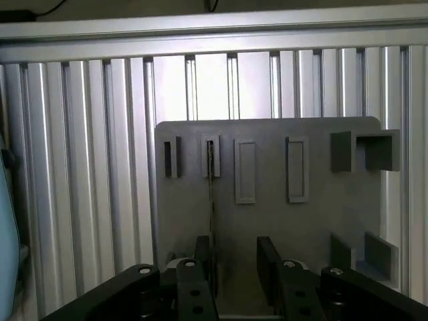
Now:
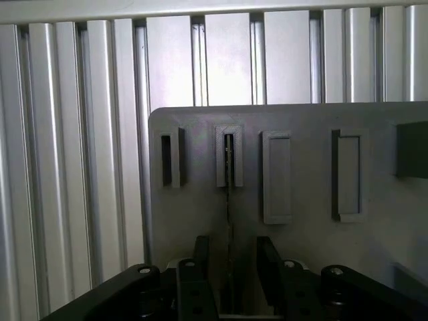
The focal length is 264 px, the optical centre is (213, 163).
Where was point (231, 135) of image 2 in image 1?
[211, 141]
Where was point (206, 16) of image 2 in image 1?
[196, 55]
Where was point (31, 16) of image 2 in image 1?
[70, 56]
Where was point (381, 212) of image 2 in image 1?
[320, 196]
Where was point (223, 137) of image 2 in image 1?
[206, 143]
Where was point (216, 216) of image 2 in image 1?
[203, 198]
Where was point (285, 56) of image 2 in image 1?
[252, 84]
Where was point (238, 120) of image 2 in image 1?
[218, 130]
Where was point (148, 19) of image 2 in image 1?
[154, 57]
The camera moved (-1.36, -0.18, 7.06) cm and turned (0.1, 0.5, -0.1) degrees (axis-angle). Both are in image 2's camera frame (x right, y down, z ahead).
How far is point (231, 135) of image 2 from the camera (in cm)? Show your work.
Same point in image 1: (211, 141)
Lens distortion: small
Without the rotation = (211, 141) rotated by (-0.1, -0.5, 0.1) degrees = (209, 141)
Shift in x = 209 - 231 = -22 px
Pixels from centre = 209 - 213 = -4 px
Depth = (focal length * move right - pixels from centre * move ahead) / shift = (264 * (-1.36) - (-4) * 7.06) / (-22) = (-359.04 - (-28.24)) / (-22) = -330.8 / (-22) = 15.0 cm
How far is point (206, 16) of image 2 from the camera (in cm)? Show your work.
Same point in image 1: (196, 55)
Lens distortion: small
Without the rotation = (196, 55) rotated by (-0.1, -0.5, 0.1) degrees = (194, 55)
Shift in y = 55 - 16 = 39 px
Pixels from centre = 55 - 163 = -108 px
Depth = (focal length * move down - pixels from centre * move ahead) / shift = (264 * (-0.18) - (-108) * 7.06) / 39 = (-47.52 - (-762.48)) / 39 = 714.96 / 39 = 18.3 cm
